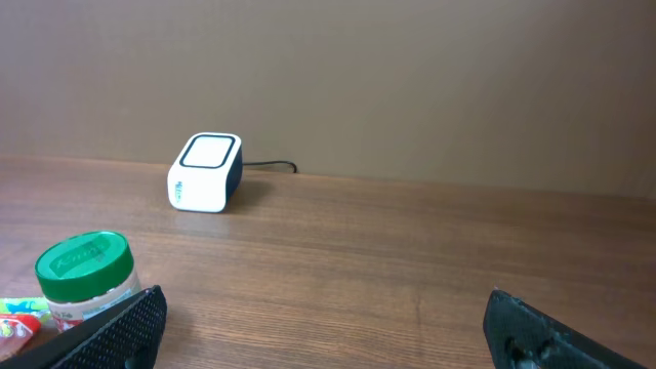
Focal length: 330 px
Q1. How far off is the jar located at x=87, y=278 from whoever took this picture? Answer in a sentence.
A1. That's 25.0 cm.

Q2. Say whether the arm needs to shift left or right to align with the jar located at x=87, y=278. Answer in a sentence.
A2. It's left for the jar located at x=87, y=278.

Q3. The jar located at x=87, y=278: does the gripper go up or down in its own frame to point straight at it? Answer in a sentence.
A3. Move down.

